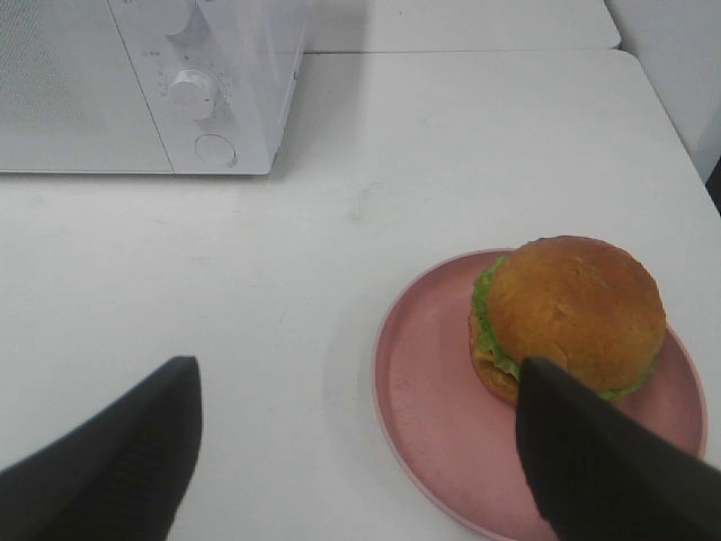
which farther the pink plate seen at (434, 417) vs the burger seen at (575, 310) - the pink plate
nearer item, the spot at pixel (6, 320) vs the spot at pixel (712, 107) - the spot at pixel (6, 320)
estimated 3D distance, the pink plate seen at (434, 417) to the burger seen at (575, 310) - 12.2 centimeters
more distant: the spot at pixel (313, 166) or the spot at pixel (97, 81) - the spot at pixel (313, 166)
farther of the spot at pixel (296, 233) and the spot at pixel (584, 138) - the spot at pixel (584, 138)
